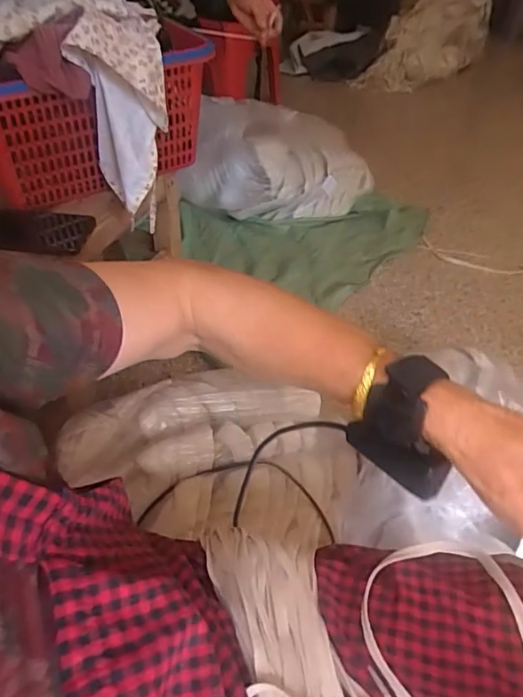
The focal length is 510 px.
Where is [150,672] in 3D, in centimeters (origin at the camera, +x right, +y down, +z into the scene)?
(-5.2, 15.2, 23.9)

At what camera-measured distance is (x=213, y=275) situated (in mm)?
362

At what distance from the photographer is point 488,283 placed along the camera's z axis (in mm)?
1275

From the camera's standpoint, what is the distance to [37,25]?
1.695 ft

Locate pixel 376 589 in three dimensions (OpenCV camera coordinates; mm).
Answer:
(79, 166, 352)

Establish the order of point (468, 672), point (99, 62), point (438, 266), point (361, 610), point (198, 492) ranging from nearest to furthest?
point (468, 672) → point (361, 610) → point (99, 62) → point (198, 492) → point (438, 266)

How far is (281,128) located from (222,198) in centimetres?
23.7

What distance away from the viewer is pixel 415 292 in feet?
4.09

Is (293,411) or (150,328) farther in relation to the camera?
(293,411)

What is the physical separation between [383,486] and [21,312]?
557 millimetres

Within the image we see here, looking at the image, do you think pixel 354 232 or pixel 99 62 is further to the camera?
pixel 354 232

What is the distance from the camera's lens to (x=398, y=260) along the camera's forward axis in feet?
4.34

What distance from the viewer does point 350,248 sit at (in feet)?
4.48

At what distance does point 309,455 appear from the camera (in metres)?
0.76

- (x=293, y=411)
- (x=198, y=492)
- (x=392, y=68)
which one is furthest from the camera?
(x=392, y=68)

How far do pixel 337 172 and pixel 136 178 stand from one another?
0.90m

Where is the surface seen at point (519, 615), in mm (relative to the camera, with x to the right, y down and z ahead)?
(159, 165, 315)

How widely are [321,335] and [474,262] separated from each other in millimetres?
1162

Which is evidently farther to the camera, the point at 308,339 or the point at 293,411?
the point at 293,411

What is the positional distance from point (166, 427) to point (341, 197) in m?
0.96

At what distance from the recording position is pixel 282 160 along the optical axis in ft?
4.26

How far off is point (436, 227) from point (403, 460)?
48.10 inches

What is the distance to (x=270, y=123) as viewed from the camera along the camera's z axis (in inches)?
53.81
